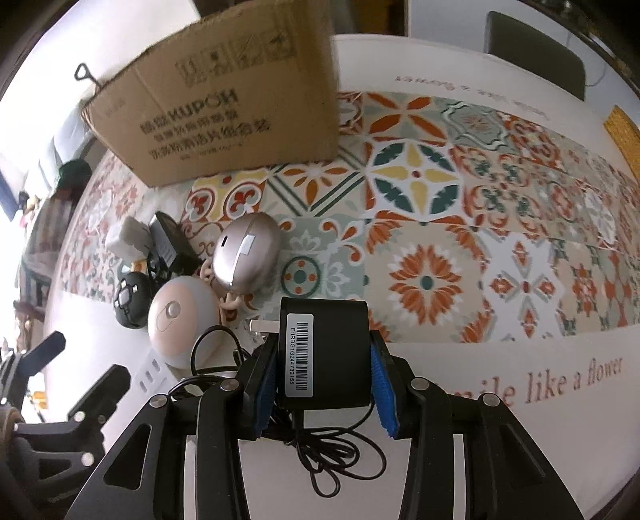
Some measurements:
1. how far away is pixel 388,251 from the camera in this shot
[m] Answer in JSON.
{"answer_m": 0.175}
2. Estimate depth: pixel 374,366. [m] Answer in JSON.
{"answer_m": 0.097}
3. From the camera's point of view, which is nearer: pixel 220,439 or pixel 369,209? Answer in JSON.
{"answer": "pixel 220,439"}
4. depth of pixel 384,89
[m] Answer in JSON.
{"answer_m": 0.244}
5. camera to pixel 201,357 distance pls
[m] Answer in JSON.
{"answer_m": 0.151}
6. What's the depth to pixel 332,97 (m)? Answer in JSON.
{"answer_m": 0.147}
